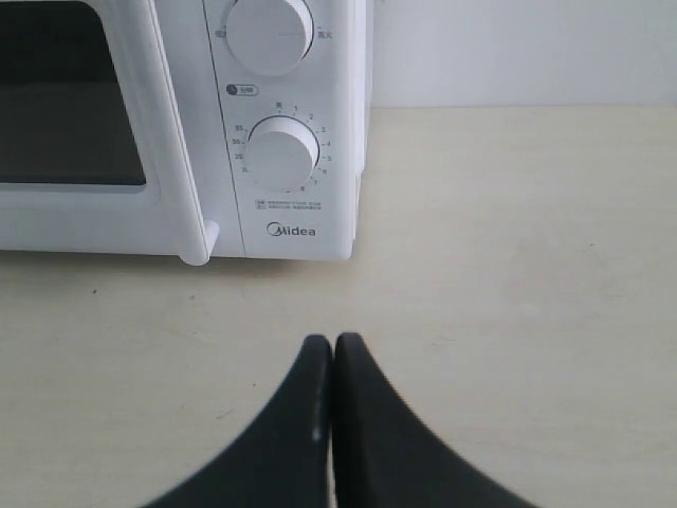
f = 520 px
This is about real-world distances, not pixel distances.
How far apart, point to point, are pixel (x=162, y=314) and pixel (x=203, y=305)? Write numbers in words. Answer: three centimetres
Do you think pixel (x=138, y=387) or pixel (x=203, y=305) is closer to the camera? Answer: pixel (x=138, y=387)
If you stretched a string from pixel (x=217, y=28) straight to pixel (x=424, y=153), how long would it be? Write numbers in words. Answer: thirty-one centimetres
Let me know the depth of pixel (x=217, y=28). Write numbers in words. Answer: twenty-nine centimetres
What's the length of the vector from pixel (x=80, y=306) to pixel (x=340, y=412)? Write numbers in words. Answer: thirty-four centimetres
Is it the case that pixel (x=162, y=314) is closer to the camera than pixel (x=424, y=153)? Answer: yes
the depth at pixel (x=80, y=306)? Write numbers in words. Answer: thirty-eight centimetres
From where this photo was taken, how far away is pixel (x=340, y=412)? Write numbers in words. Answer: ten centimetres
